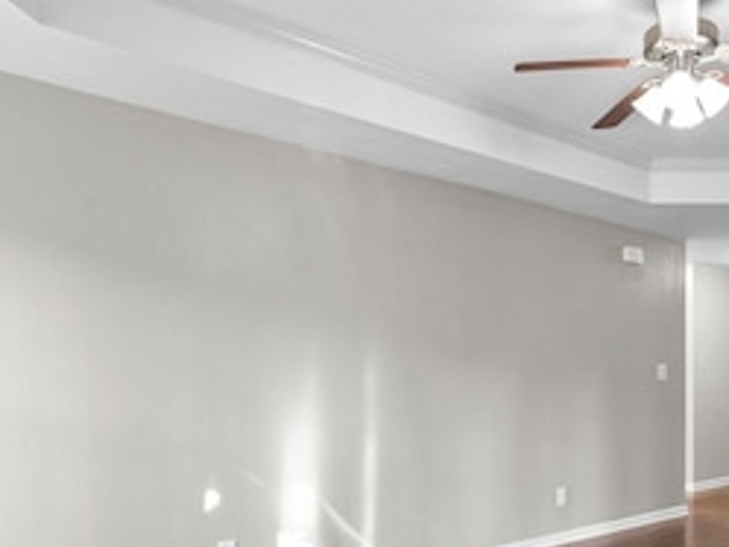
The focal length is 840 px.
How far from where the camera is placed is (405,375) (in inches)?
200

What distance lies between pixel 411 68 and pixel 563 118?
1079 millimetres

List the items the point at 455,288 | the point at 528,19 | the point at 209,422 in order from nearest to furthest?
1. the point at 528,19
2. the point at 209,422
3. the point at 455,288

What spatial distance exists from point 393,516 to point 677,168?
3.08m

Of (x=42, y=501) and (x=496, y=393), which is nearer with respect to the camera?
(x=42, y=501)

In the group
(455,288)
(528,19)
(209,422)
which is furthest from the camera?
(455,288)

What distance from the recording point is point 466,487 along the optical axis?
5281mm

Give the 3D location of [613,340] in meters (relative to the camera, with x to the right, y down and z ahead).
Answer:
(1.94, 0.52, 6.29)

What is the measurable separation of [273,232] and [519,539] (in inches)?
104

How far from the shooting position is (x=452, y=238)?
5397 millimetres

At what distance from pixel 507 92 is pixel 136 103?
70.4 inches

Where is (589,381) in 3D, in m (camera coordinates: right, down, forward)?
(1.70, 0.81, 6.10)

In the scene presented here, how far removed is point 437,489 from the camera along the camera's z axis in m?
5.13

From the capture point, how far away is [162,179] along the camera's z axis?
4.33 m

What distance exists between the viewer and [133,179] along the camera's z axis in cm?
425

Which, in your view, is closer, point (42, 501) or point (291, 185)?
point (42, 501)

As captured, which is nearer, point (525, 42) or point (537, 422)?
point (525, 42)

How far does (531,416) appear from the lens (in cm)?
569

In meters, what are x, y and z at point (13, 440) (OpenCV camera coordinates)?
(-1.41, 0.72, 3.83)

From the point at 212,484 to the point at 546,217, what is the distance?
300 cm

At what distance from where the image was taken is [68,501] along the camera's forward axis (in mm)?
3908

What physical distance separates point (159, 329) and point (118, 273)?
305 millimetres

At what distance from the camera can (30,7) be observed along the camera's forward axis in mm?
3359
